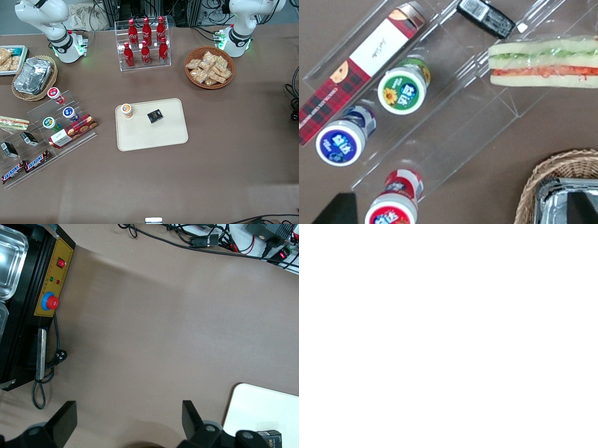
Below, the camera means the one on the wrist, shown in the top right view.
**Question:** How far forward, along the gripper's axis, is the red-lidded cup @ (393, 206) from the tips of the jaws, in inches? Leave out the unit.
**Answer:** 8.7

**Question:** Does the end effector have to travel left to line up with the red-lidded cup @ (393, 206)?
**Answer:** yes

